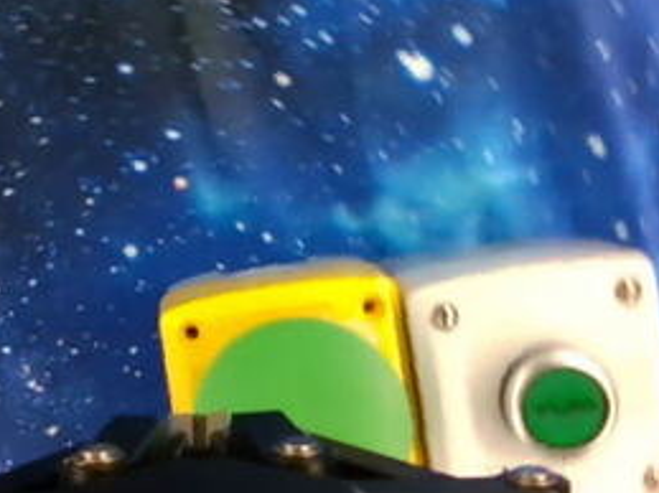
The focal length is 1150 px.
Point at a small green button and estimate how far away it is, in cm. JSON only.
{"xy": [566, 400], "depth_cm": 31.1}
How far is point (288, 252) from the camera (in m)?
0.395
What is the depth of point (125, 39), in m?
0.394
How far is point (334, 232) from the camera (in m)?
0.395
